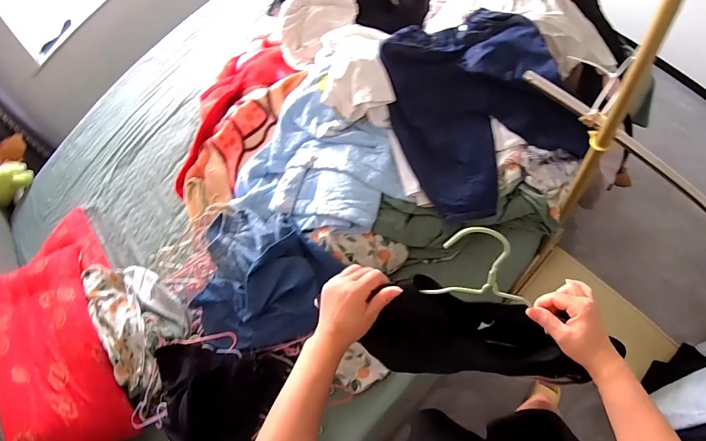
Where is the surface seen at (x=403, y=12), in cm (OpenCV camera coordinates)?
(12.2, -63.0, 114.0)

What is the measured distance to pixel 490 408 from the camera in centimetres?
171.6

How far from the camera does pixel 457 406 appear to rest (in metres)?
1.842

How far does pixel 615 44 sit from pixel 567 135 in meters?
0.339

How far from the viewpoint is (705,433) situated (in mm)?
577

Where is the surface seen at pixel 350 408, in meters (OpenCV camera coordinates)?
(-0.021, 0.419, 0.872)

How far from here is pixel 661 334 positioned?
108.1 centimetres

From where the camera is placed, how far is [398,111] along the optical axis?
0.965m

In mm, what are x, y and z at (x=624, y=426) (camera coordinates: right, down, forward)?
(283, 225, 337)

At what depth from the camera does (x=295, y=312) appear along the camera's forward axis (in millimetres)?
890

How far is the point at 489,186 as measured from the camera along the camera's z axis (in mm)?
909

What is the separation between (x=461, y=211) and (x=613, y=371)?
1.853ft

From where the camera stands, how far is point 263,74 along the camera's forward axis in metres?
1.182

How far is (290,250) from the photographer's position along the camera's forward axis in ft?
2.983

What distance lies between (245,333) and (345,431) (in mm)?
313

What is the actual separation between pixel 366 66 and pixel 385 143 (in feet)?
0.635

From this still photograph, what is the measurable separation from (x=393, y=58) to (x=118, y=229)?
101.4 centimetres

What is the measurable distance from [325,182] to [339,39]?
0.398m
